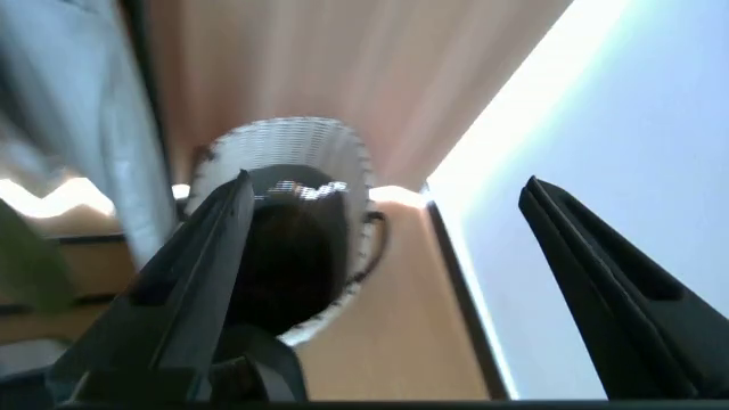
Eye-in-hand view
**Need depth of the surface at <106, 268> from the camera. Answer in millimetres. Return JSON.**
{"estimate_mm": 866}

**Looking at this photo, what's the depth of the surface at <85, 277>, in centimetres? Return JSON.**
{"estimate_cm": 84}

